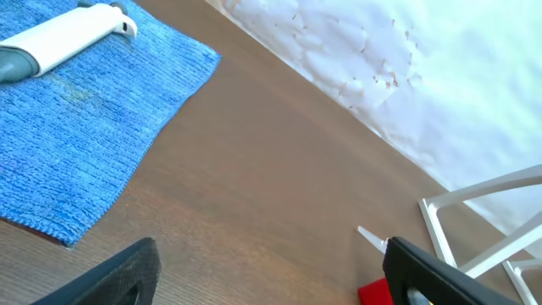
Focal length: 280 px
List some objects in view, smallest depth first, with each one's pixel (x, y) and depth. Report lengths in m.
- white handheld device: [34, 52]; 0.208 m
- blue cloth: [74, 135]; 0.208 m
- white rack: [433, 212]; 0.510 m
- white plastic sheet: [456, 86]; 0.553 m

